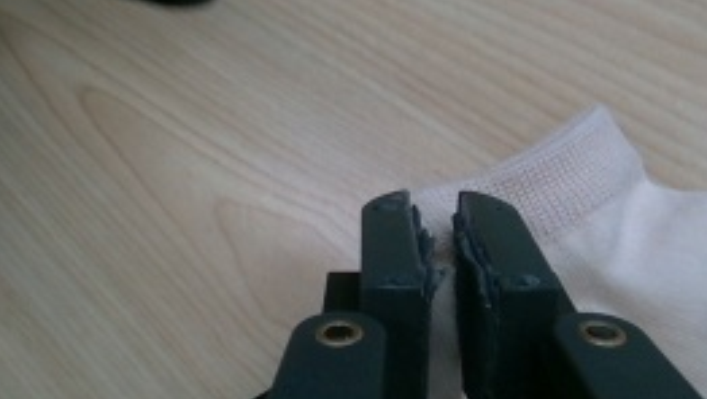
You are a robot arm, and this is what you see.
**Question:** In this picture, how far from the camera is the spot at pixel [478, 316] (millimetres)? Leave out the unit.
**Answer:** 81

**Question:** Please estimate how far the spot at pixel [152, 367] lies from the spot at pixel [141, 303]. Use millimetres. Leave out the unit.
**Answer:** 16

**Question:** what is distance of the spot at pixel [665, 243] to the camera
Use millimetres. Leave out the unit.
**Answer:** 115

**Question:** I'd like the distance from the camera to the spot at pixel [141, 303]. Use millimetres. Leave out the unit.
**Answer:** 135

**Question:** Please tell me the depth of the spot at pixel [93, 119] as seen from the camera. Use millimetres. Leave out the unit.
**Answer:** 165

